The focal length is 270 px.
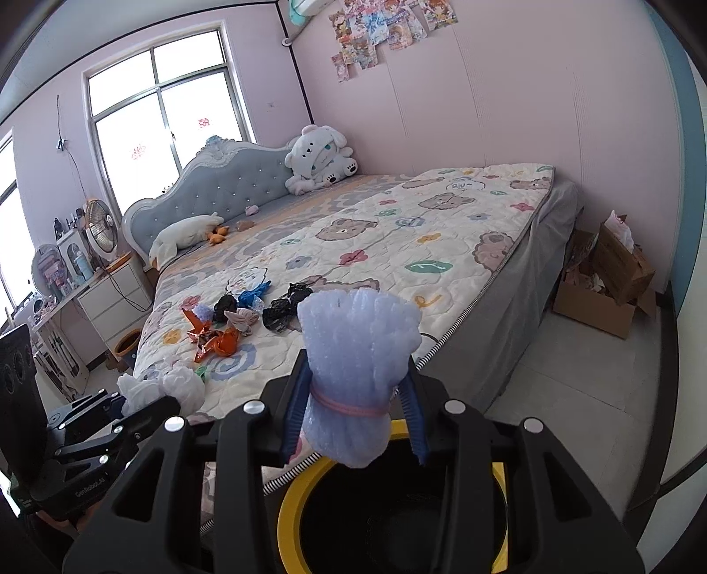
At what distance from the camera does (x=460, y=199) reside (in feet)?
3.240

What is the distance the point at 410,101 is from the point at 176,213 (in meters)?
2.006

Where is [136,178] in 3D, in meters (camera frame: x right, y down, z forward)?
(-1.984, -0.980, 1.713)

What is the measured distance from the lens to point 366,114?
6.233 feet

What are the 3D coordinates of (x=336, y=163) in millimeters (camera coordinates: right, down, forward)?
(-167, -1092, 2237)

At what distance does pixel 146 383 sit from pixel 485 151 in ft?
5.744

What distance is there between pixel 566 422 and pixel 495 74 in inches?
64.89

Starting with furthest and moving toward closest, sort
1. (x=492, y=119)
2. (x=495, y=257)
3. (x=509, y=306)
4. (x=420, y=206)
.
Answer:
(x=492, y=119), (x=420, y=206), (x=495, y=257), (x=509, y=306)

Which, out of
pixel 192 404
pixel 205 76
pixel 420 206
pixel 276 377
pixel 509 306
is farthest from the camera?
pixel 205 76

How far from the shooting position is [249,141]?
7.366 feet

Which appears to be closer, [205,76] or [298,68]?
[205,76]

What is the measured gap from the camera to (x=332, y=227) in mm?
1032

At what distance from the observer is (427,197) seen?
1131 mm

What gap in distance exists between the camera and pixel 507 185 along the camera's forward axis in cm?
102.8

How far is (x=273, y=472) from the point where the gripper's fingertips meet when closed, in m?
0.254

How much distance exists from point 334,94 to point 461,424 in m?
2.639

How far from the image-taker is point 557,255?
0.737 m

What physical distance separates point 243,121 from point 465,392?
281.0 centimetres

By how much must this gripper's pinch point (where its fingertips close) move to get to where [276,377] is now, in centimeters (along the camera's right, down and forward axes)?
(-12.6, 10.7, 27.3)

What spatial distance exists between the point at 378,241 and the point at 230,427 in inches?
29.88

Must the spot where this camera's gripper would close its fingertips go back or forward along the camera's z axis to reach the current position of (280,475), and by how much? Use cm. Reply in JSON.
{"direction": "forward", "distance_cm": 13.2}

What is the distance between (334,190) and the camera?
6.462ft

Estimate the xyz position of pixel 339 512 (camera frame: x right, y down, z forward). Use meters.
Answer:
(-0.025, 0.346, 0.308)

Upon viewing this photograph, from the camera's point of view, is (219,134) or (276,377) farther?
(219,134)

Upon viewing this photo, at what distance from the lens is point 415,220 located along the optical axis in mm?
889

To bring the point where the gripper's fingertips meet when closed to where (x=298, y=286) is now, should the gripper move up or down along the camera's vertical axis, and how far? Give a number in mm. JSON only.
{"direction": "up", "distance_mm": 37}
